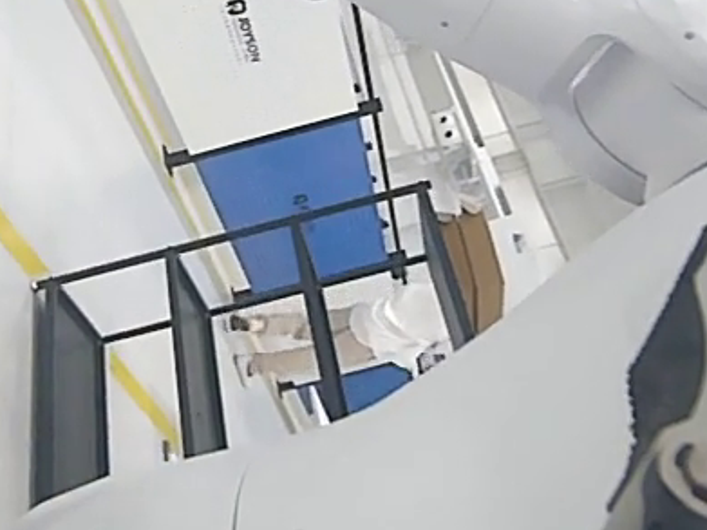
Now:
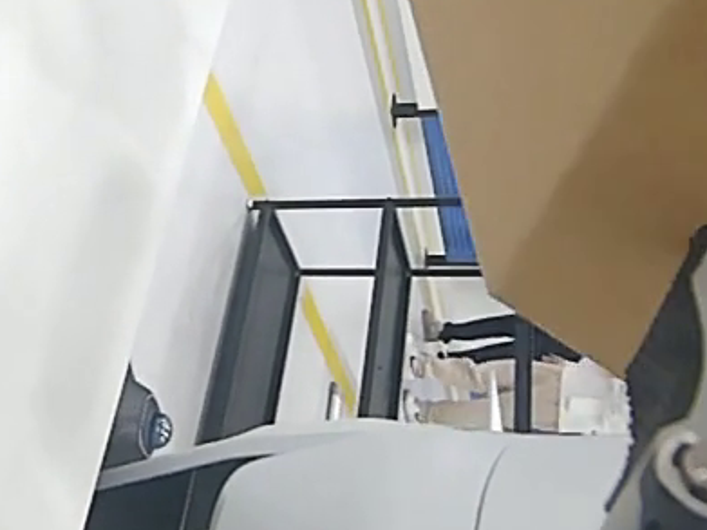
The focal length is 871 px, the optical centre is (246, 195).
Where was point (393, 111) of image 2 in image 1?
[166, 161]
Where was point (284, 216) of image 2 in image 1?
[72, 288]
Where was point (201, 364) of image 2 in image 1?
[17, 450]
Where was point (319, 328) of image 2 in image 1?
[135, 389]
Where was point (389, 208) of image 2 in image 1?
[173, 256]
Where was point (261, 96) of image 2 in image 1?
[22, 176]
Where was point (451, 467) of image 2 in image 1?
[204, 492]
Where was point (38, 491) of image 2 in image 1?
out of view
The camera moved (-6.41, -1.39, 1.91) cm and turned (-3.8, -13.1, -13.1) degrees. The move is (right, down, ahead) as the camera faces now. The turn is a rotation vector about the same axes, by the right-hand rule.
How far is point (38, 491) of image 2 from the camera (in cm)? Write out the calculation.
Same point in image 1: out of view, so can't triangulate
Depth ≈ 35.7 cm
